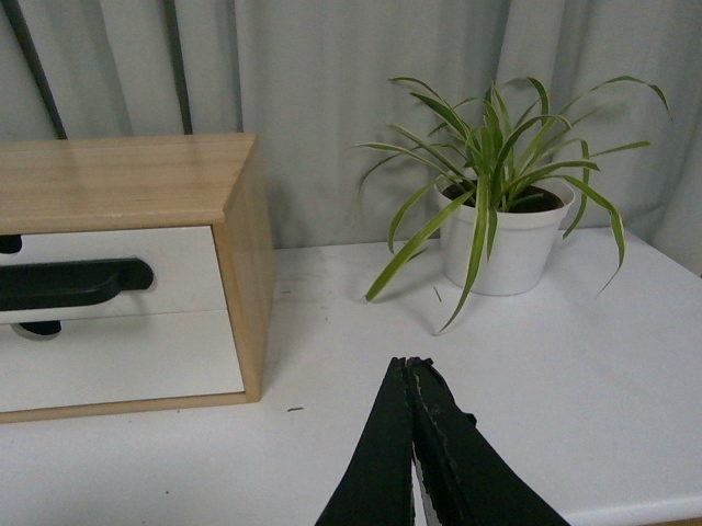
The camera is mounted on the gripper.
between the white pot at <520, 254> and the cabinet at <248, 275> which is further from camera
the white pot

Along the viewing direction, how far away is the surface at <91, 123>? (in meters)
It's roughly 0.584 meters from the lens.

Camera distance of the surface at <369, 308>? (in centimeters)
Roughly 58.0 centimeters from the viewpoint.

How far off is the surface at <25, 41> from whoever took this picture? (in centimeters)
It's 53.4 centimeters away.

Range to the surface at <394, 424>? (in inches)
Depth: 3.0 inches.

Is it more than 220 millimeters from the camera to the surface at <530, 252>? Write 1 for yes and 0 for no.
1

